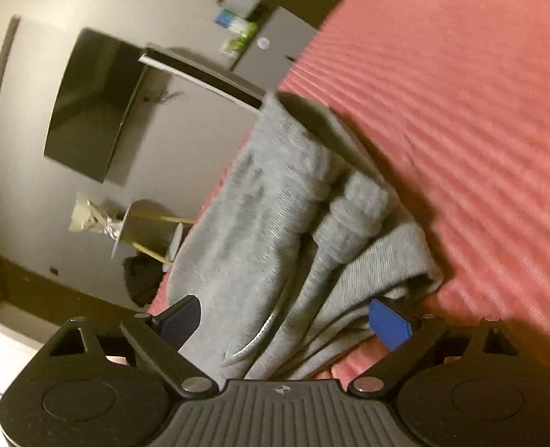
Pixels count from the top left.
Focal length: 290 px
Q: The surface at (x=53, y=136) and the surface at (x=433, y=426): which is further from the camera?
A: surface at (x=53, y=136)
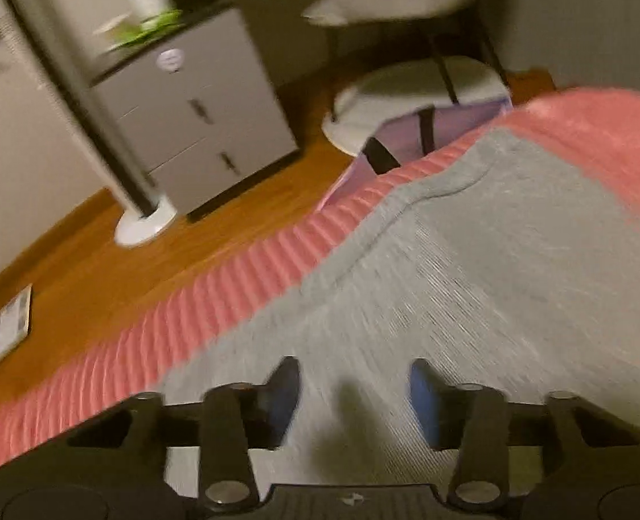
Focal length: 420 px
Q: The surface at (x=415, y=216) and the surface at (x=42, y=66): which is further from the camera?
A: surface at (x=42, y=66)
